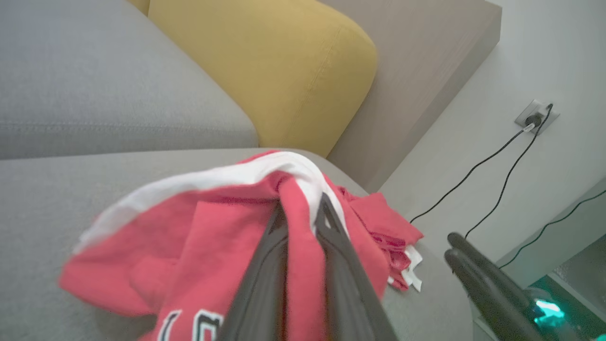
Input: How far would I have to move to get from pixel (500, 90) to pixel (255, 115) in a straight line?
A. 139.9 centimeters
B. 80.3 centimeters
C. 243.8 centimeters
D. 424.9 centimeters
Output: B.
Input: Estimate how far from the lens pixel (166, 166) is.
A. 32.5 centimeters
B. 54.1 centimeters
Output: A.
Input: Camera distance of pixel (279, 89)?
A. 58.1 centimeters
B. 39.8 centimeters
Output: A.
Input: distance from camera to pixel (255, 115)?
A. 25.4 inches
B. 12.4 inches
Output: A.
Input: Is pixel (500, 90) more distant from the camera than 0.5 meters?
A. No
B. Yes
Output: B.
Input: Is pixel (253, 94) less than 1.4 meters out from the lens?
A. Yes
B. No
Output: A.
